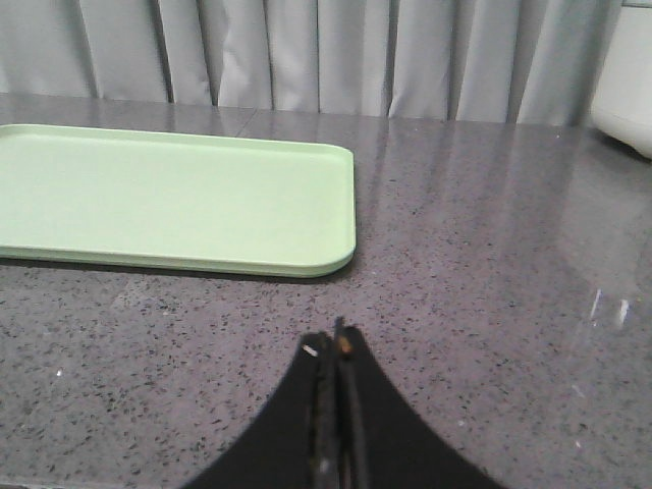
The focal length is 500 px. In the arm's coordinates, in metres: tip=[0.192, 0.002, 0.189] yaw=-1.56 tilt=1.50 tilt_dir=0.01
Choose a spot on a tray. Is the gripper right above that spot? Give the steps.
Tray: at (94, 196)
Going straight down, the gripper lands: below the image
Offset right in the image ≈ -0.184 m
Offset up in the image ≈ 0.280 m
Image right, in the arm's axes = (cos(yaw), sin(yaw)) = (cos(-1.56), sin(-1.56)) = (0.011, -1.000)
Image up, in the arm's axes = (-sin(yaw), cos(yaw)) = (1.000, 0.011)
Move = offset right × image right + offset up × image up = -0.184 × (0.011, -1.000) + 0.280 × (1.000, 0.011) = (0.278, 0.187) m
Target = tip + move = (0.192, 0.002) + (0.278, 0.187) = (0.470, 0.189) m
Length of the move = √(0.278² + 0.187²) = 0.335 m
Lined up (within 0.02 m)? 0.335 ≥ 0.02, so no
